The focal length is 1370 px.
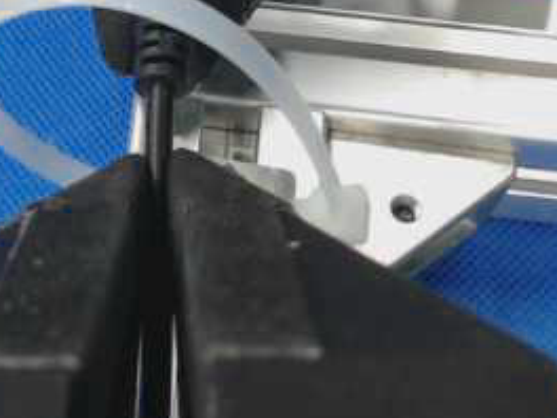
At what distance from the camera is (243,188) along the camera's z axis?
0.458 ft

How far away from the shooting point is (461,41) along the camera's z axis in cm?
20.0

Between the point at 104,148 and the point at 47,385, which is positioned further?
the point at 104,148

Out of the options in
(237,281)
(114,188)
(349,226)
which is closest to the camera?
(237,281)

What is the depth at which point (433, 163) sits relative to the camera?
0.196m

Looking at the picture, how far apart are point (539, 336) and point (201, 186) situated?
0.088m

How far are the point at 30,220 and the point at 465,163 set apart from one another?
85 mm

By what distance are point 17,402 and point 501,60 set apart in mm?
127

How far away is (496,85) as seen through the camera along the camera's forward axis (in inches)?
7.77

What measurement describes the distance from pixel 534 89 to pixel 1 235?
0.099 metres

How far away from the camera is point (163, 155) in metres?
0.147

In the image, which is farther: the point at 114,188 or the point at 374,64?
the point at 374,64

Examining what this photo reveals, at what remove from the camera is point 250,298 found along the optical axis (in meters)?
0.107

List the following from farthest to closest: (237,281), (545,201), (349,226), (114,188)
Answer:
(545,201) > (349,226) > (114,188) > (237,281)

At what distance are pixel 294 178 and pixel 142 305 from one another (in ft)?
0.174

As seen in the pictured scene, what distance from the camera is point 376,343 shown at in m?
0.097

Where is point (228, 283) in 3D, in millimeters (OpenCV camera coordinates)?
(-4, 6, 110)

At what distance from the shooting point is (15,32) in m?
0.223

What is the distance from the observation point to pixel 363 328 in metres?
0.100

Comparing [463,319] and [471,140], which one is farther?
[471,140]

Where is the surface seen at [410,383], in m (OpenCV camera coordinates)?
(0.008, 0.011, 0.090)

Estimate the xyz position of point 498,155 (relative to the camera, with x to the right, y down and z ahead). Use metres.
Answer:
(0.031, -0.008, 0.198)

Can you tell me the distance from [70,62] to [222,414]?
14.1 cm
